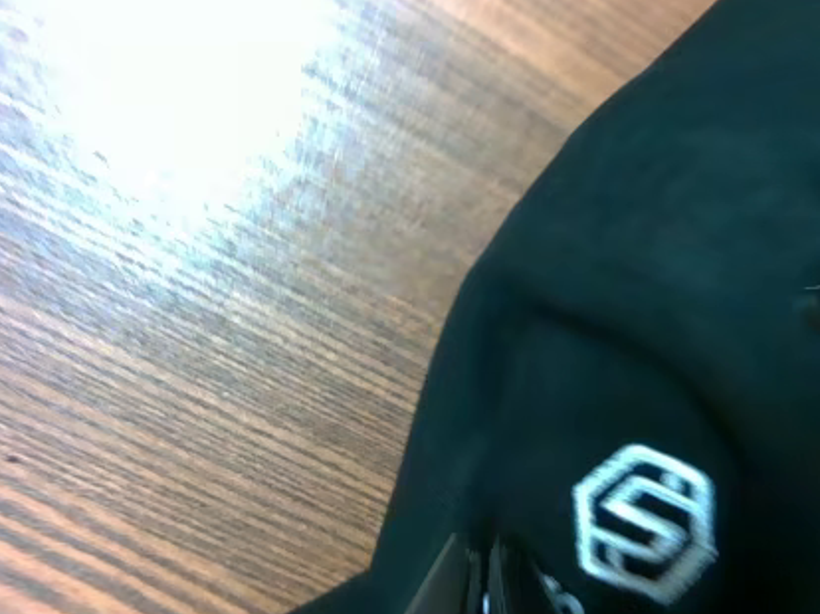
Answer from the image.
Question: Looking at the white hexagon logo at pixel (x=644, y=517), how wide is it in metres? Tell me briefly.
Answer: Around 0.032 metres across.

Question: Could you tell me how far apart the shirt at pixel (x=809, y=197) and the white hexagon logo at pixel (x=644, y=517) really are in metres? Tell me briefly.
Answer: Best guess: 0.074 metres.

